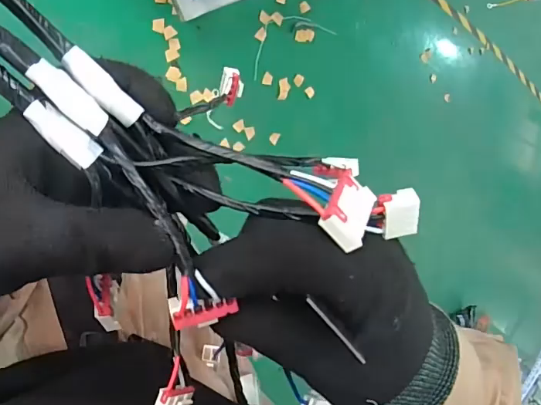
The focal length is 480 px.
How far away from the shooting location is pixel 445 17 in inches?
74.67

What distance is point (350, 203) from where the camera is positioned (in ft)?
0.52

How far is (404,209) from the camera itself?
172 millimetres

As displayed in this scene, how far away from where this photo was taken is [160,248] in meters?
0.15

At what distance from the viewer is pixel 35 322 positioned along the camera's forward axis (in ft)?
0.83

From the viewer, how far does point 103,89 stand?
0.16 meters

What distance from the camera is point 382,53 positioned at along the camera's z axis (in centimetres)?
170.7

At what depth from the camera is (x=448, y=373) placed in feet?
0.61
